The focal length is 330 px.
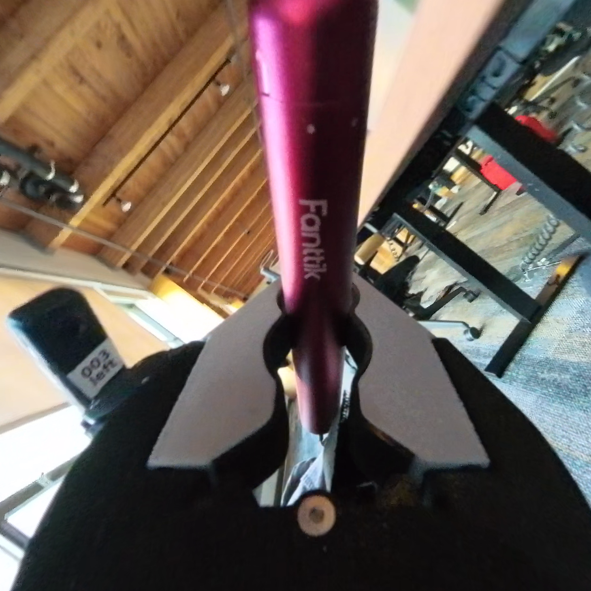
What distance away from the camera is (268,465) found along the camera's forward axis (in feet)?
0.25

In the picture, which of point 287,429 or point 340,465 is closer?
point 287,429

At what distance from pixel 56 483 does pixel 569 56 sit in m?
3.52

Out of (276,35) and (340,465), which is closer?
(276,35)

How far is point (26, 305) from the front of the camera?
0.740 feet

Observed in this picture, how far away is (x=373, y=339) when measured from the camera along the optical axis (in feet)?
0.30

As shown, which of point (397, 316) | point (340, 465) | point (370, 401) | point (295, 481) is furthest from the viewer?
point (295, 481)

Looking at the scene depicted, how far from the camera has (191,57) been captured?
3666 millimetres

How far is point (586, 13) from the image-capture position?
0.38 meters

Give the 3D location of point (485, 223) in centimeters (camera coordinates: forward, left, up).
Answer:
(251.0, -152.9, 56.5)

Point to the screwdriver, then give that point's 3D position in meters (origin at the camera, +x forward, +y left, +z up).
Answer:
[310, 171], at (0.063, -0.003, 0.023)

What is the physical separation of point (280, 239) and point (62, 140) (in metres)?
4.09

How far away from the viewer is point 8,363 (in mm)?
1865

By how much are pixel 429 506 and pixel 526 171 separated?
743mm

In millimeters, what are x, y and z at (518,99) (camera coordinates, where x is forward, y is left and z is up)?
(3096, -2202, 1900)

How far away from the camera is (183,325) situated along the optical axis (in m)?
4.99

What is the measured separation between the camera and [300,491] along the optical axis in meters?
0.28

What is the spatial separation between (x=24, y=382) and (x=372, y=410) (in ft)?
7.48
